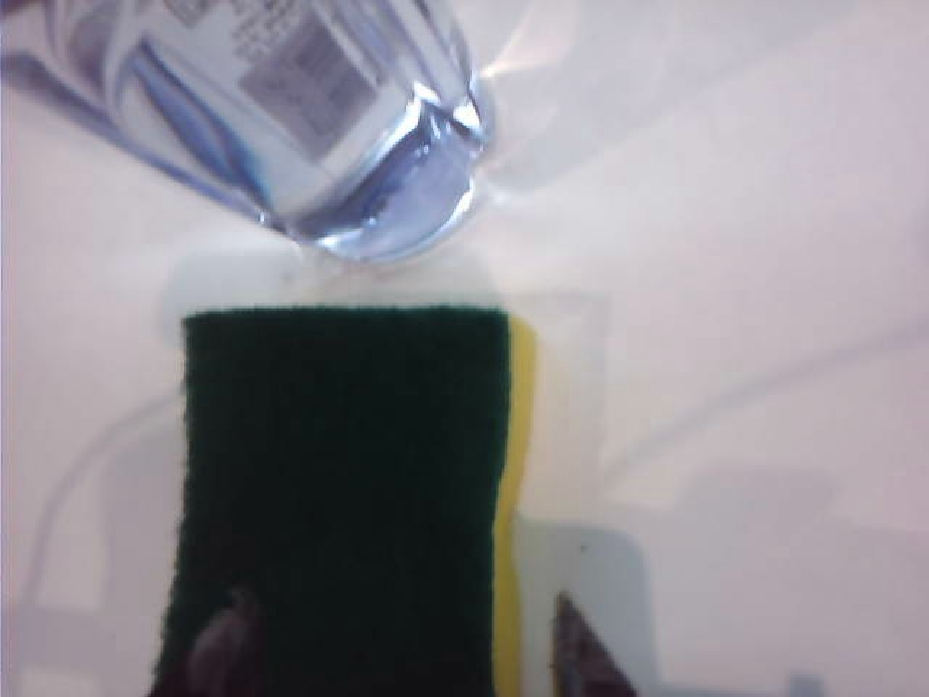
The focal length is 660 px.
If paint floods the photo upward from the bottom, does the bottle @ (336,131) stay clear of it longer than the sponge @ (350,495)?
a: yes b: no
a

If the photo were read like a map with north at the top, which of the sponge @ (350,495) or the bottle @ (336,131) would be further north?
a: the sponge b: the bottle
b

